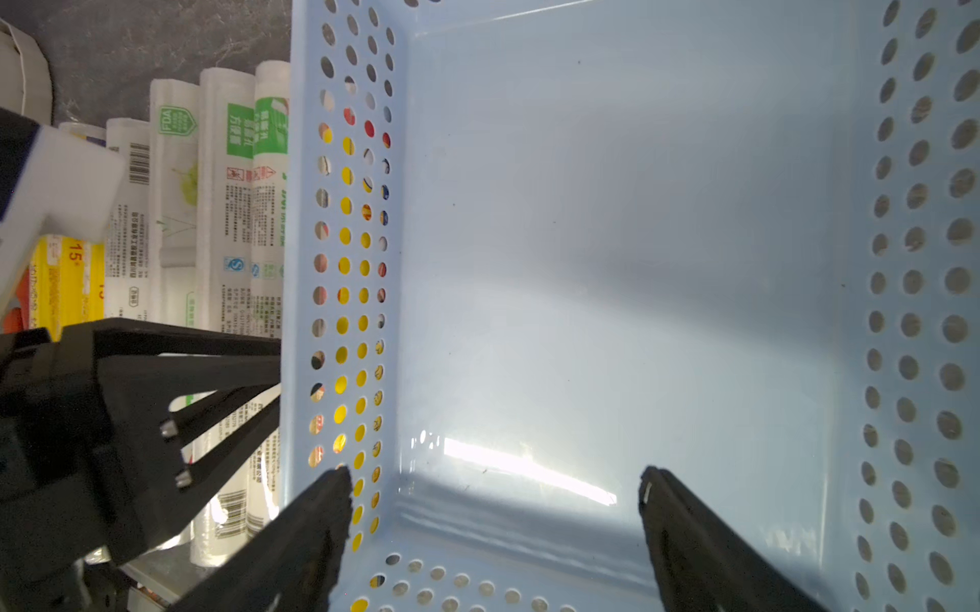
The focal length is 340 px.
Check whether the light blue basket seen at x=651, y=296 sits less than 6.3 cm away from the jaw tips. No.
